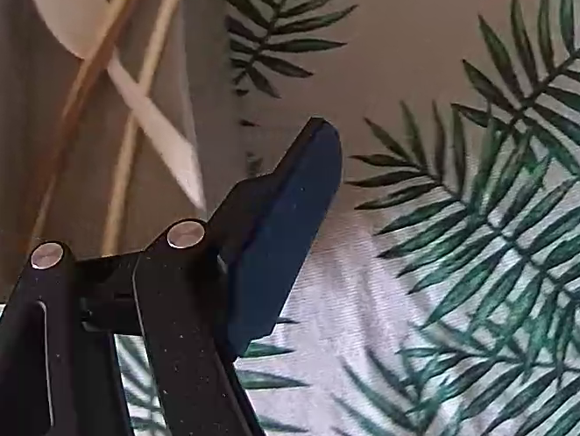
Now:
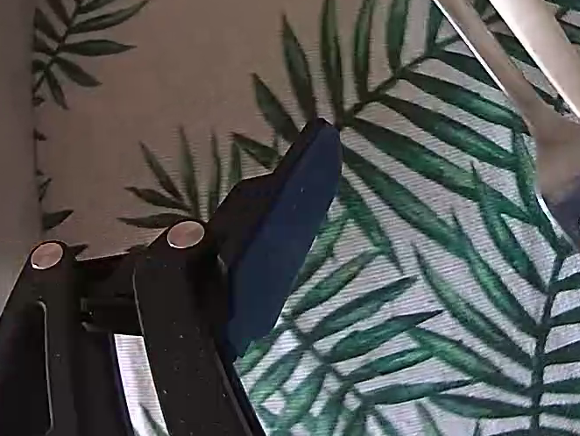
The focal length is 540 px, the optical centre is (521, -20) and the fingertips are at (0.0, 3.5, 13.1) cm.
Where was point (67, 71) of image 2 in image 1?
[272, 66]
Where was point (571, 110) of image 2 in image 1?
out of view
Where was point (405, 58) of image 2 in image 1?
[577, 44]
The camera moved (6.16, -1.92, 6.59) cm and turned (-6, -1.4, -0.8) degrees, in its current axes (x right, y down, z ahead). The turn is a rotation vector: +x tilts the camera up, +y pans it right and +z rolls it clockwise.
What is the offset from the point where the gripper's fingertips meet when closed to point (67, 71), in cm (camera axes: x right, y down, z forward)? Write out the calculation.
Same point in image 1: (272, 66)
Lens distortion: too large to triangulate
Estimated depth ≈ 13.3 cm
Right of the camera ≈ -15.4 cm
Down from the camera ≈ 3.1 cm
From the fingertips = (right, down, depth) - fingertips = (-15.4, 3.1, 13.3) - (0.0, 3.5, 13.1) = (-15.4, -0.4, 0.2) cm
If I closed now, would that point be between the fingertips? no
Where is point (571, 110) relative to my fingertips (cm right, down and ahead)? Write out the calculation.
Same point in image 1: out of view, so can't triangulate
Estimated depth ≈ 14.2 cm
Right of the camera = (x - centre x) * depth / focal length = (571 - 521) * 14.2 / 540 = 1.3 cm
Down from the camera = (y - centre y) * depth / focal length = (110 - (-20)) * 14.2 / 540 = 3.4 cm
From the fingertips = (right, down, depth) - fingertips = (1.3, 3.4, 14.2) - (0.0, 3.5, 13.1) = (1.3, -0.1, 1.1) cm
If I closed now, would that point be between the fingertips? maybe
